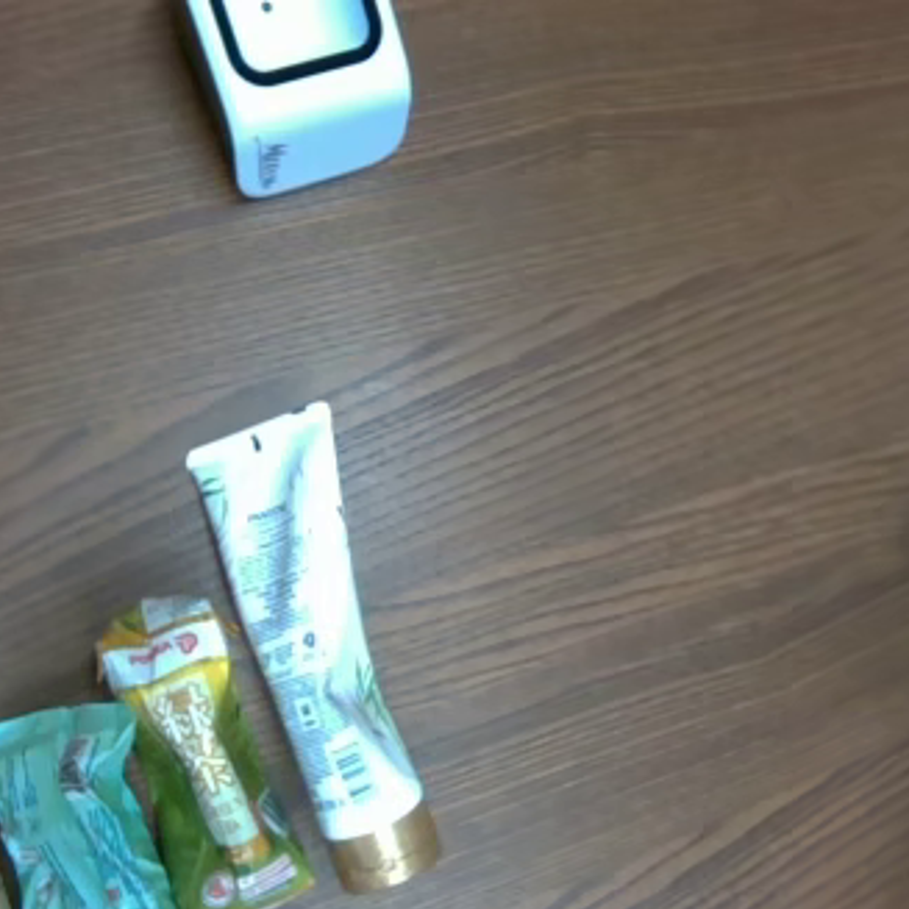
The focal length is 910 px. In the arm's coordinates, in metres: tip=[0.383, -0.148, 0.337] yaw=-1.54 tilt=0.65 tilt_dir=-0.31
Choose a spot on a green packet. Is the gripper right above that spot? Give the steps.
Green packet: at (207, 801)
Spot straight below the gripper: (260, 679)
Gap right in the image ≈ -0.021 m
Gap up in the image ≈ -0.047 m
Image right, in the arm's axes = (cos(yaw), sin(yaw)) = (cos(-1.54), sin(-1.54)) = (0.031, -1.000)
Image up, in the arm's axes = (-sin(yaw), cos(yaw)) = (1.000, 0.031)
Move = gap right * image right + gap up * image up = -0.021 * (0.031, -1.000) + (-0.047) * (1.000, 0.031) = (-0.048, 0.020) m
Target = tip + move = (0.383, -0.148) + (-0.048, 0.020) = (0.335, -0.128) m
Length of the move = sqrt((-0.048)^2 + 0.020^2) = 0.052 m
Lined up (within 0.02 m)? 0.052 >= 0.02, so no
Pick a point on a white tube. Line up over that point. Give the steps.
White tube: at (304, 637)
Spot straight below the gripper: (260, 679)
Gap right in the image ≈ 0.017 m
Gap up in the image ≈ 0.018 m
Image right, in the arm's axes = (cos(yaw), sin(yaw)) = (cos(-1.54), sin(-1.54)) = (0.031, -1.000)
Image up, in the arm's axes = (-sin(yaw), cos(yaw)) = (1.000, 0.031)
Move = gap right * image right + gap up * image up = 0.017 * (0.031, -1.000) + 0.018 * (1.000, 0.031) = (0.019, -0.016) m
Target = tip + move = (0.383, -0.148) + (0.019, -0.016) = (0.402, -0.164) m
Length of the move = sqrt(0.019^2 + (-0.016)^2) = 0.025 m
Already lined up (within 0.02 m)? 0.025 >= 0.02, so no
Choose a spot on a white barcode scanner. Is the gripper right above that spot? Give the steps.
White barcode scanner: at (290, 82)
Spot straight below the gripper: (260, 679)
Gap right in the image ≈ -0.001 m
Gap up in the image ≈ 0.261 m
Image right, in the arm's axes = (cos(yaw), sin(yaw)) = (cos(-1.54), sin(-1.54)) = (0.031, -1.000)
Image up, in the arm's axes = (-sin(yaw), cos(yaw)) = (1.000, 0.031)
Move = gap right * image right + gap up * image up = -0.001 * (0.031, -1.000) + 0.261 * (1.000, 0.031) = (0.261, 0.009) m
Target = tip + move = (0.383, -0.148) + (0.261, 0.009) = (0.644, -0.139) m
Length of the move = sqrt(0.261^2 + 0.009^2) = 0.261 m
Lined up (within 0.02 m)? 0.261 >= 0.02, so no
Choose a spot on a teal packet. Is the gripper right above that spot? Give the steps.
Teal packet: at (70, 888)
Spot straight below the gripper: (260, 679)
Gap right in the image ≈ -0.074 m
Gap up in the image ≈ -0.085 m
Image right, in the arm's axes = (cos(yaw), sin(yaw)) = (cos(-1.54), sin(-1.54)) = (0.031, -1.000)
Image up, in the arm's axes = (-sin(yaw), cos(yaw)) = (1.000, 0.031)
Move = gap right * image right + gap up * image up = -0.074 * (0.031, -1.000) + (-0.085) * (1.000, 0.031) = (-0.087, 0.071) m
Target = tip + move = (0.383, -0.148) + (-0.087, 0.071) = (0.296, -0.077) m
Length of the move = sqrt((-0.087)^2 + 0.071^2) = 0.112 m
Lined up (within 0.02 m)? 0.112 >= 0.02, so no
